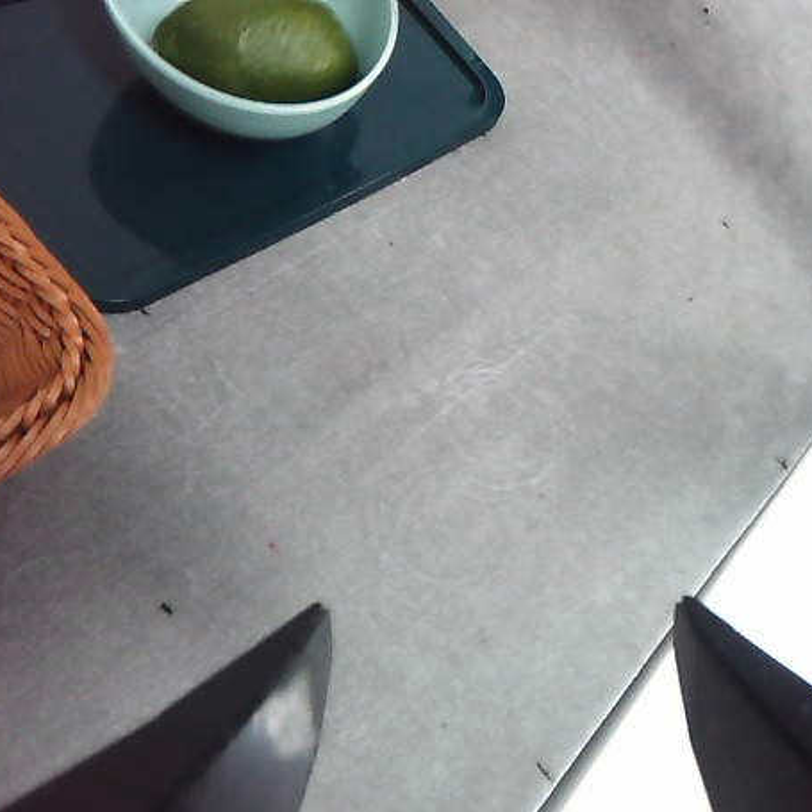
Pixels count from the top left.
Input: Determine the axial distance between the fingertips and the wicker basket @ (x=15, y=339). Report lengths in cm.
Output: Approx. 15.6 centimetres.
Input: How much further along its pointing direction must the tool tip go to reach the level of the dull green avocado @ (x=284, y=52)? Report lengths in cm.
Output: Approx. 28.1 centimetres.
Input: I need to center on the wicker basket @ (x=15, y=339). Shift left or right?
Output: Left.
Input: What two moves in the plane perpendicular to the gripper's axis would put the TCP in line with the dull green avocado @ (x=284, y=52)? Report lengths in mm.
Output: 96 millimetres to the left, then 100 millimetres up.
